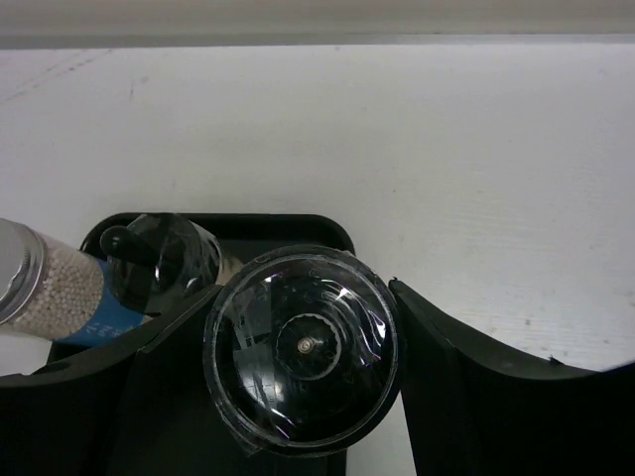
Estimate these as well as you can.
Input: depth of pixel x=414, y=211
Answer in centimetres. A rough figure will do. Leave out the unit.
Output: 33
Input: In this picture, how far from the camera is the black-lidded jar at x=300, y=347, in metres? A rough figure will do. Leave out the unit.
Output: 0.12
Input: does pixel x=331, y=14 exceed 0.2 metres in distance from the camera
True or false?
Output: true
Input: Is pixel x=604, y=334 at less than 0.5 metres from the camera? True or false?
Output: true
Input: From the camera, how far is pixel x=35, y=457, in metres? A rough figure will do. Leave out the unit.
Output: 0.06
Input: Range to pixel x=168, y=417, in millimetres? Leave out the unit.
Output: 93
